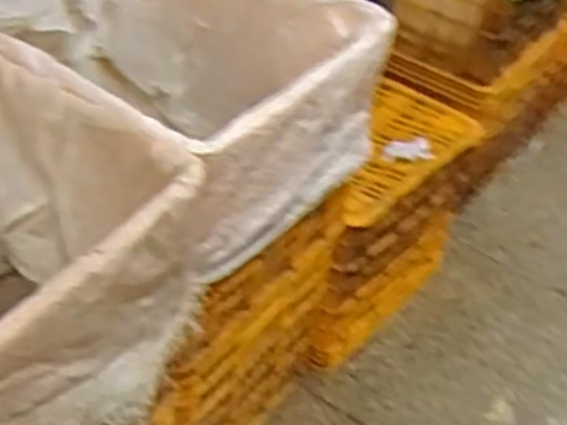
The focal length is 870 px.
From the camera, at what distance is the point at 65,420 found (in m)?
0.906

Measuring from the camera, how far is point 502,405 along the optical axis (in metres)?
1.821

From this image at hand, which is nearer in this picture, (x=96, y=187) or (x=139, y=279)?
(x=139, y=279)

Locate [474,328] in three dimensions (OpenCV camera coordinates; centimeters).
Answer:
(42.0, 25.6, 198.3)

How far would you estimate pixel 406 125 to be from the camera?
183.9cm

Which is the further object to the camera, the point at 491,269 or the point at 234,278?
the point at 491,269

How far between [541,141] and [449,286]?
0.761m

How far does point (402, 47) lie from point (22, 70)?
3.804 feet

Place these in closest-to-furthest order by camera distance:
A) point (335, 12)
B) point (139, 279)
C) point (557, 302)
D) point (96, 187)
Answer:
point (139, 279), point (96, 187), point (335, 12), point (557, 302)

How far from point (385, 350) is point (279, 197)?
0.814 meters

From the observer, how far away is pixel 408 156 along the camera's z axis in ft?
5.845

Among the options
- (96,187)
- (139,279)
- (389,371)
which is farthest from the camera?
(389,371)

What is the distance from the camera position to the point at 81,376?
2.990ft

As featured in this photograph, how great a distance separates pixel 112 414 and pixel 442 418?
3.171 ft

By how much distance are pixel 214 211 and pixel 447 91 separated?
3.430 ft

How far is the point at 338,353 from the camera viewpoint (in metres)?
1.824

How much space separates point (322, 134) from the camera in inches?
47.93

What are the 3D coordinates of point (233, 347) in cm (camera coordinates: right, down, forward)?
(-8.0, 21.1, 137.6)

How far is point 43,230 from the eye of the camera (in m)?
1.062

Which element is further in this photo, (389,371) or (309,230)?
(389,371)

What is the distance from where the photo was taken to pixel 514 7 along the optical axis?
1907 mm

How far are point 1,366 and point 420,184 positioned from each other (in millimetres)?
1130

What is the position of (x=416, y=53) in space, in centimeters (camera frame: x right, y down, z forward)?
(30.6, -36.8, 201.4)
